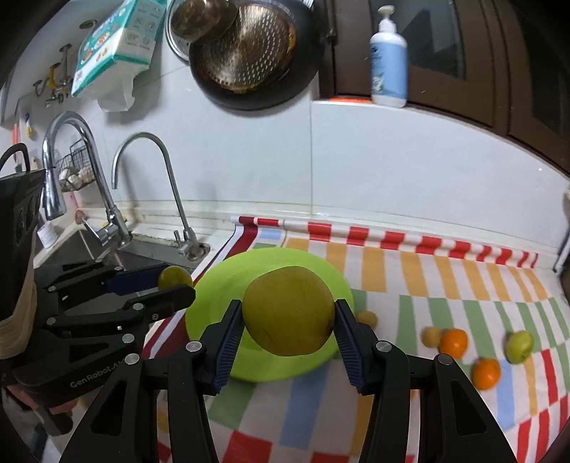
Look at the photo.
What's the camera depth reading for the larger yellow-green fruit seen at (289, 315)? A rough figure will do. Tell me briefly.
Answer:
Approximately 0.09 m.
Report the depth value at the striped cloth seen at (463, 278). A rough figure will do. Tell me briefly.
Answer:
About 0.30 m.
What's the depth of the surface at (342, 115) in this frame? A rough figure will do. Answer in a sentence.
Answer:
I'd say 0.29 m.
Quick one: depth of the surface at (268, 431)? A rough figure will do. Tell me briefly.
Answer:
0.16 m.
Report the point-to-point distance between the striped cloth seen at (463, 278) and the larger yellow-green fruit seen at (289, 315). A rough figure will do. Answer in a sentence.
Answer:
It comes to 0.38 m.
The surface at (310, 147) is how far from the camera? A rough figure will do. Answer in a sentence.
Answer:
The depth is 0.34 m.
